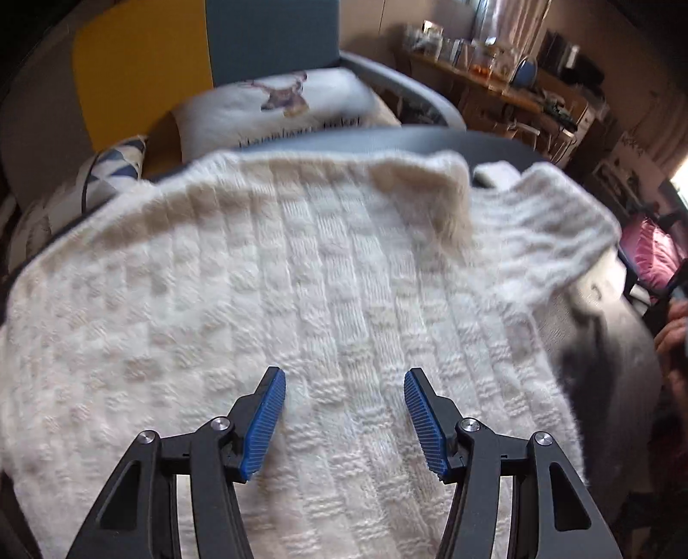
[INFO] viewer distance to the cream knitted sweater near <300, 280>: 6.1 inches
